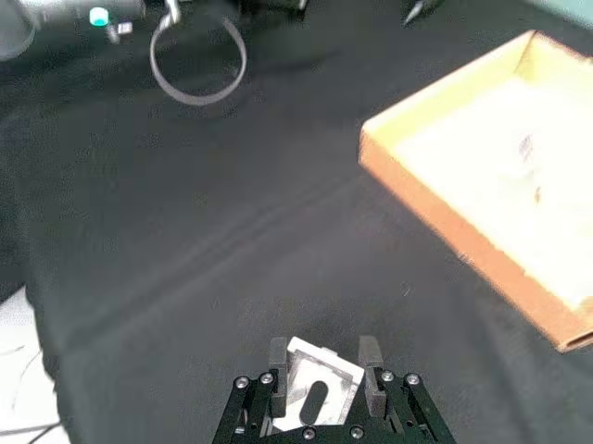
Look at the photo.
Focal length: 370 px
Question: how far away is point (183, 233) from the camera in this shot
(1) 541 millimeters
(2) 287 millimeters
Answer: (2)

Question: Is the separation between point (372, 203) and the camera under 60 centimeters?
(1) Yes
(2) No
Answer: (1)

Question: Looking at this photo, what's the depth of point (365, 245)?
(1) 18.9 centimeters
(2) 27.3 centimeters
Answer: (2)

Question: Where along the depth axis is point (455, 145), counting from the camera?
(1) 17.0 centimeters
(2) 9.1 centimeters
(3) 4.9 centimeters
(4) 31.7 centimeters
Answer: (4)

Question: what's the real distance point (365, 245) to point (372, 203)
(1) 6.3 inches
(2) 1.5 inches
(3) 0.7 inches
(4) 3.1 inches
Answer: (2)

